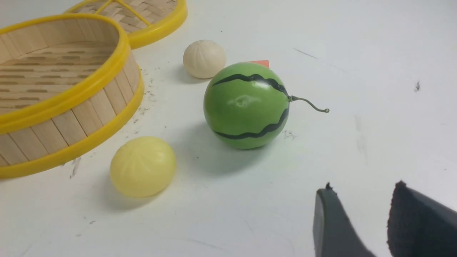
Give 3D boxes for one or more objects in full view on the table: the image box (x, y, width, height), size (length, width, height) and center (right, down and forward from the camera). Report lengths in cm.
yellow toy bun: [110, 136, 66, 62]; [4.9, 3.9, 3.8]; [-6.9, 3.7, 27.4] cm

